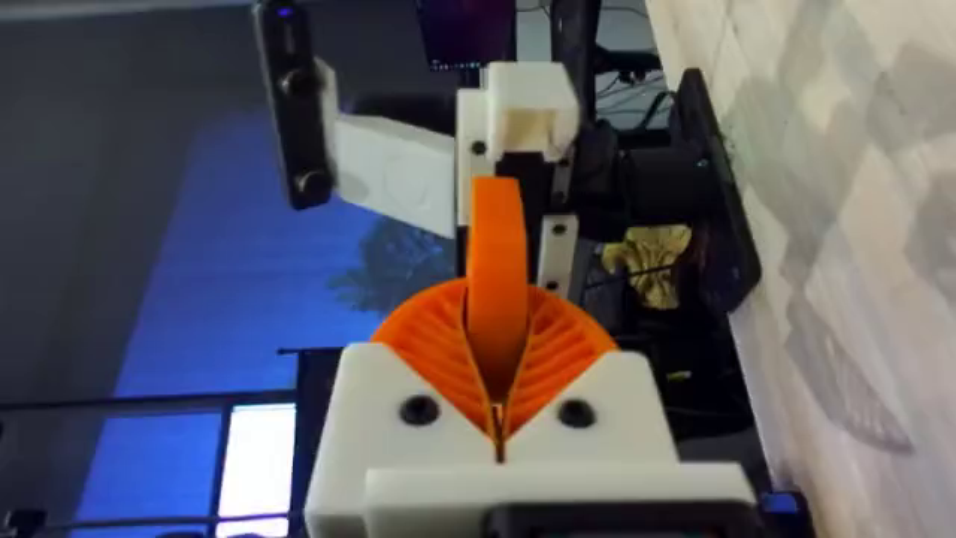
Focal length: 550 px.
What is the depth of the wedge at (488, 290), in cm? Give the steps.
Actual span ≈ 2.0 cm
Endpoints: (466, 290), (529, 290)
Span in pixels = 529 - 466 = 63 px
Depth = focal length × actual span / span in pixels = 550 × 2.0 / 63 = 17.5 cm
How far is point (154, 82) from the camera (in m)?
2.925
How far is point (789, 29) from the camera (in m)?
0.316
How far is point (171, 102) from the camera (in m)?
2.875
